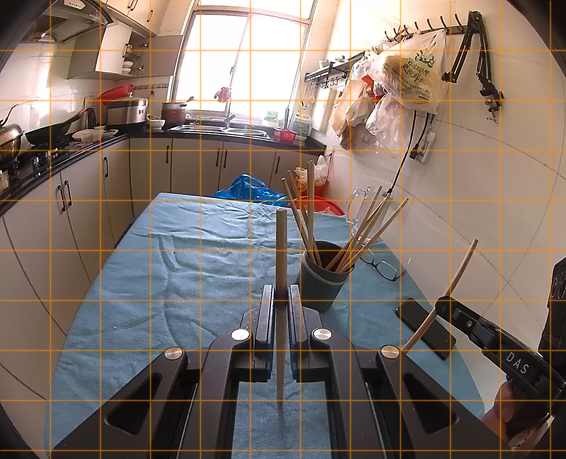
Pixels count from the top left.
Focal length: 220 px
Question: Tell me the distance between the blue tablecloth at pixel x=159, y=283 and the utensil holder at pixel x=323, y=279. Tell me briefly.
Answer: ~26.5 centimeters

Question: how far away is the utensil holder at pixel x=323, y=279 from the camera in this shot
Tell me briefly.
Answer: Its depth is about 30.4 centimeters.

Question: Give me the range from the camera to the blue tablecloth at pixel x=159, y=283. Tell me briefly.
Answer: Depth: 32.0 centimeters.

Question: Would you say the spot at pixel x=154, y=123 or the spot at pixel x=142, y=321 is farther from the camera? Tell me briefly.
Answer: It would be the spot at pixel x=154, y=123.

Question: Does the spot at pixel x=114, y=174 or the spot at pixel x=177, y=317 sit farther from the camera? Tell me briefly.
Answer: The spot at pixel x=114, y=174, I'd say.

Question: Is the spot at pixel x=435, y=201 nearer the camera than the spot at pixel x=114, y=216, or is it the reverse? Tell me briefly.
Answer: The spot at pixel x=435, y=201.

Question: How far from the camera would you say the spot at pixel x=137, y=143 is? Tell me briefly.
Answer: 118.8 centimeters.

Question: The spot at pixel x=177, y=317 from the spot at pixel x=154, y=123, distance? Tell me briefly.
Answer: Best guess: 161.3 centimeters.

